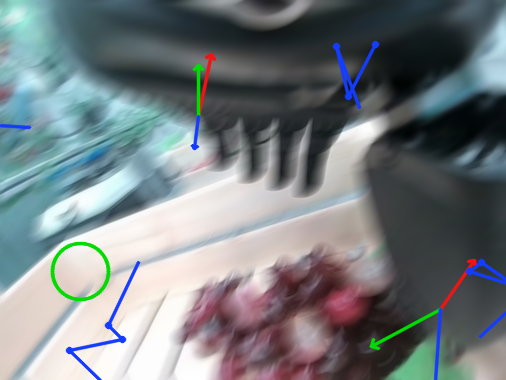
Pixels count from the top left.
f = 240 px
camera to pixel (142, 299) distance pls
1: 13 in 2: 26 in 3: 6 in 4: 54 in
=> 1
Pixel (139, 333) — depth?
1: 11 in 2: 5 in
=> 1
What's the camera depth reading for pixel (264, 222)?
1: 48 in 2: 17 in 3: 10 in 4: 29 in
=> 3
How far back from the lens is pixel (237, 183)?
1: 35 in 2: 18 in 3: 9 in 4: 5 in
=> 3
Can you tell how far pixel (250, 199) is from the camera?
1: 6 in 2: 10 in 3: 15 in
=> 2
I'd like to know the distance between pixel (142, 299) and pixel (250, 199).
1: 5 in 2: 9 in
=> 2
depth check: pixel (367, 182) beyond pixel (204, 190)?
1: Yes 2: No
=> 2
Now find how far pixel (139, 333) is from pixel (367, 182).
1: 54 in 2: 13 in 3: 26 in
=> 2
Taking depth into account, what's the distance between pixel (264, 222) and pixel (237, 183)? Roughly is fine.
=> 2 in.
